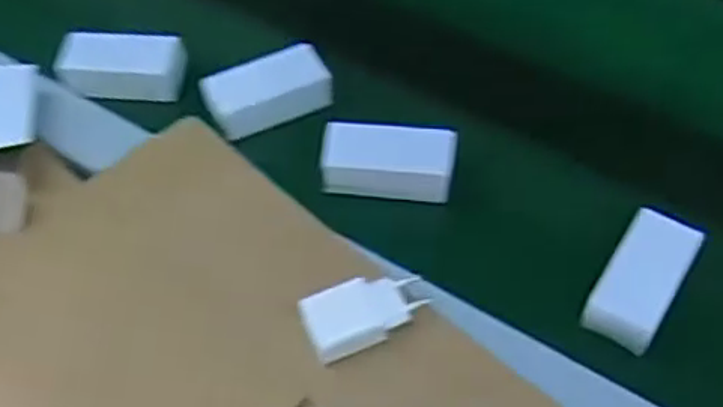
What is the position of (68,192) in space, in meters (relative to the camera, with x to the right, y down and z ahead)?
(-0.211, -0.008, 0.629)

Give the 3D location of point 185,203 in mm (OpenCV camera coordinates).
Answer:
(-128, 0, 636)

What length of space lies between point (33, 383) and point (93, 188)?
144 millimetres

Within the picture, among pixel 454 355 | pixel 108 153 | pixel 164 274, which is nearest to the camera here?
pixel 454 355

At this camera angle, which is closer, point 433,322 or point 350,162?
point 433,322

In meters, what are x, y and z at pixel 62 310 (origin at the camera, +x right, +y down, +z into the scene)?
(-0.206, 0.074, 0.601)

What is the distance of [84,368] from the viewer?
23.04 inches

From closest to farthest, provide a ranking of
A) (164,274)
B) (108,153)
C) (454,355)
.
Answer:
(454,355) < (164,274) < (108,153)

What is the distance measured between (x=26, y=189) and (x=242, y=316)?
17.9cm

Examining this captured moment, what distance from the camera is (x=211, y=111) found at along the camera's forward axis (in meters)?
0.68

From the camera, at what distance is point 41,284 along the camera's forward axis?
0.60 metres

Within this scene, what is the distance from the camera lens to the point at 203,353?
1.998 ft

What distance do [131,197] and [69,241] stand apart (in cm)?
5.3

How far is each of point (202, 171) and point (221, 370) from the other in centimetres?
14.4

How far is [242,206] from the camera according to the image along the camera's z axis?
639 mm

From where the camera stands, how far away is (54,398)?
0.57 metres

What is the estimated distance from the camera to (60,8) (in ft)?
4.43

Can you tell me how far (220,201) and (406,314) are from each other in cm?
17.3

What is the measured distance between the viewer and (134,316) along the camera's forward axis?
61.1cm

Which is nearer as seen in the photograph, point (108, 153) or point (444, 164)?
point (444, 164)

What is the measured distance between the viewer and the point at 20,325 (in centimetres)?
58.9

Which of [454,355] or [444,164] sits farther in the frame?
[444,164]
